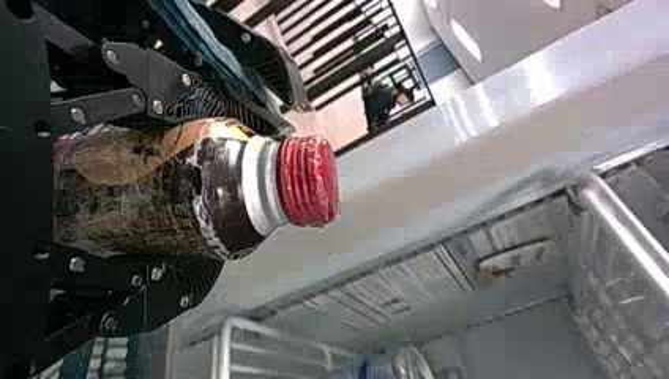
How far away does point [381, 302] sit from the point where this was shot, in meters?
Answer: roughly 0.352 meters
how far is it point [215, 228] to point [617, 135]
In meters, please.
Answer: roughly 0.234 meters
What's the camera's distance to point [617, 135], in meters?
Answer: roughly 0.206 meters
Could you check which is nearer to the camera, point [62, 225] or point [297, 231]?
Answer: point [62, 225]
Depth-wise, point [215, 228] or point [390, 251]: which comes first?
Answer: point [215, 228]
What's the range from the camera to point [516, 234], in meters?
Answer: roughly 0.283 meters
